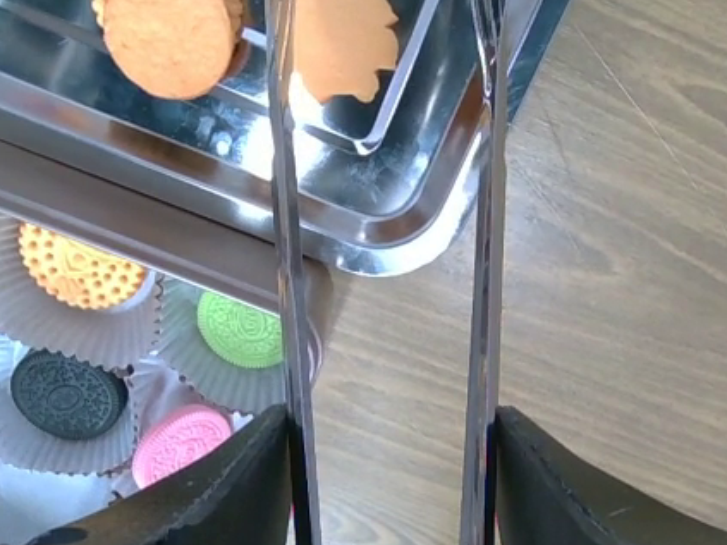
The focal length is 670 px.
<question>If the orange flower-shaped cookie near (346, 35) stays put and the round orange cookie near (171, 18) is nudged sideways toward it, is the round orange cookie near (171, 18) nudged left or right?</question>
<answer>Right</answer>
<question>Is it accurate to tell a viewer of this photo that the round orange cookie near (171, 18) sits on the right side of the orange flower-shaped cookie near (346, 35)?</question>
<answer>No</answer>
